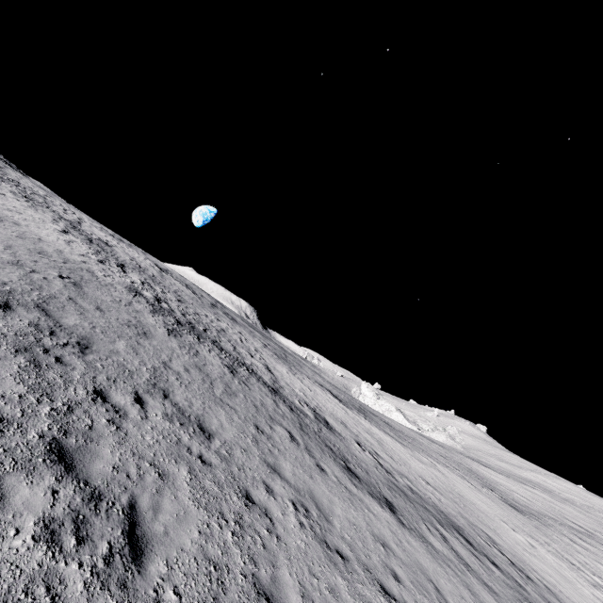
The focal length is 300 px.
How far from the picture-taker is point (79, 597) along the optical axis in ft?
11.3

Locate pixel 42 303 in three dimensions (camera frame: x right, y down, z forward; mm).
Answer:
(-7861, 72, 9164)

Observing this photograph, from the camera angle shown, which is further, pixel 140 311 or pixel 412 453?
pixel 412 453

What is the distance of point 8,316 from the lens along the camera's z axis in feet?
24.3

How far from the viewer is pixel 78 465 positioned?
16.2 feet

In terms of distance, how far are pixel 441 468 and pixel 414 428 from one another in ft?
126

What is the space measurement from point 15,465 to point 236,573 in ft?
12.5

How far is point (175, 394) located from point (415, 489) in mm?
15232

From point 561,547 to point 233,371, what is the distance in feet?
99.8

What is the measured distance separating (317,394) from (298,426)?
1297 cm

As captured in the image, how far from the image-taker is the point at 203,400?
33.8ft

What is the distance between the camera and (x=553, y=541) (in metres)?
24.9

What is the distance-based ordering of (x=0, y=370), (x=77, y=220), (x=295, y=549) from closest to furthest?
(x=0, y=370)
(x=295, y=549)
(x=77, y=220)

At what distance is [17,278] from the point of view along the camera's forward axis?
9.62 m

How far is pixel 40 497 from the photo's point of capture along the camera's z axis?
412cm

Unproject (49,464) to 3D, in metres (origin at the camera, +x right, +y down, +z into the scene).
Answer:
(-3.88, 2.50, 4.64)

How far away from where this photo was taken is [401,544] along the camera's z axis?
33.0ft

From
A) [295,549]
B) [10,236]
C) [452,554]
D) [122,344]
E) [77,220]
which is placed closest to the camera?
[295,549]

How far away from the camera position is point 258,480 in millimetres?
8070

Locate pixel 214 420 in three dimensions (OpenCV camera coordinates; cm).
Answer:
(-275, 376, 951)

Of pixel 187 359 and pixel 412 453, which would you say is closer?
pixel 187 359

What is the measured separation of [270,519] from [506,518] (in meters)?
27.0

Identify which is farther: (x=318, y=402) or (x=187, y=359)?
(x=318, y=402)
